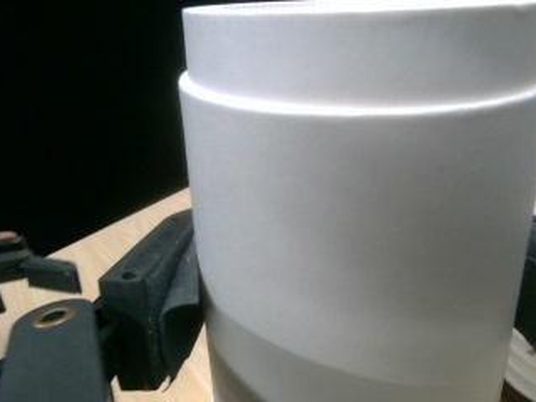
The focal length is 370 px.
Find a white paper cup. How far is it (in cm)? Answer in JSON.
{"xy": [364, 168], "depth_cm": 4.4}
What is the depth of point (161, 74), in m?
0.818
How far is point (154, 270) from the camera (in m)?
0.066
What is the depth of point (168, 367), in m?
0.068
